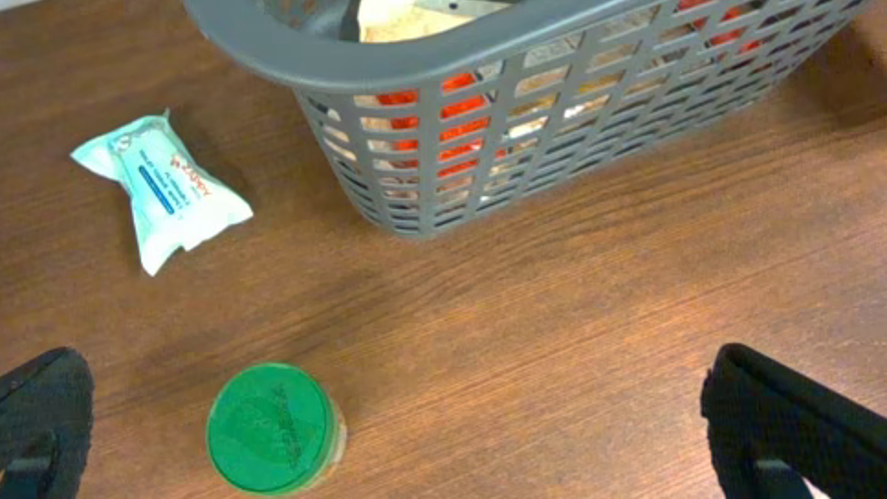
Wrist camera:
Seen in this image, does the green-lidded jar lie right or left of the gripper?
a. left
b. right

a.

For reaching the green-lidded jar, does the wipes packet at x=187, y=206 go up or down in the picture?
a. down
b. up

a.

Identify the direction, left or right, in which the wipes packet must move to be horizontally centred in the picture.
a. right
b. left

a.

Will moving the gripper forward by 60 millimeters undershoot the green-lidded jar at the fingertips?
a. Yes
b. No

a.

